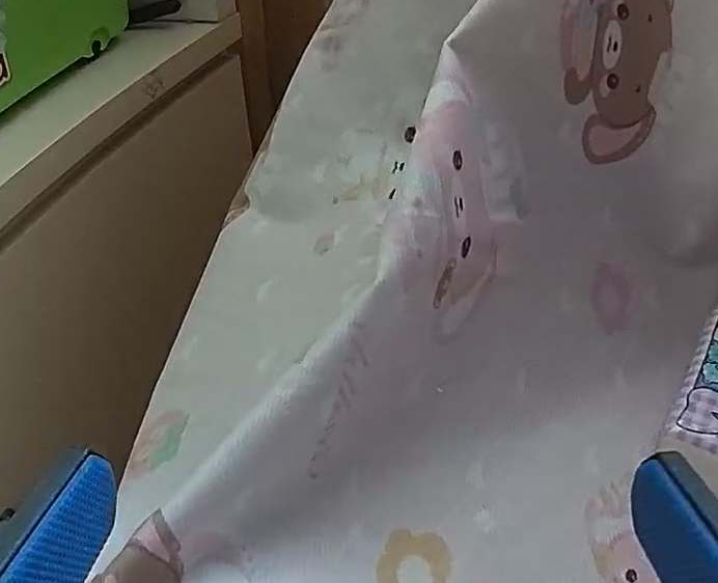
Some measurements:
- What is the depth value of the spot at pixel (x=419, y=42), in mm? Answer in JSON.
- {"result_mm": 280}
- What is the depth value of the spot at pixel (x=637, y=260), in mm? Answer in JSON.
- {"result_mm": 251}
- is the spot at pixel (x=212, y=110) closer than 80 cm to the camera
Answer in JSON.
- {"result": true}
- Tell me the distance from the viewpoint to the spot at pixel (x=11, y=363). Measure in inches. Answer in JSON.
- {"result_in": 14.6}
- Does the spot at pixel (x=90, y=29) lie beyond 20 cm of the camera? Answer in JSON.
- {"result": true}
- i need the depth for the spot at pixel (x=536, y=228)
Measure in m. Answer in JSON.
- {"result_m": 0.242}
